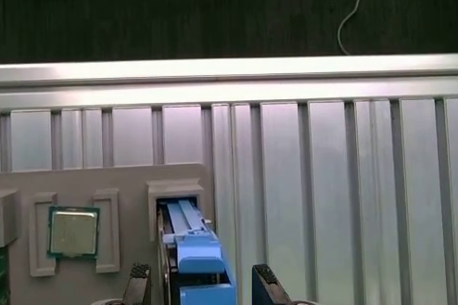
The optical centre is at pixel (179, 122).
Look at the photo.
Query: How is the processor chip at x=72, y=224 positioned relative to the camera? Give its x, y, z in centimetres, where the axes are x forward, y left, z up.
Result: (26.3, 7.7, -7.4)
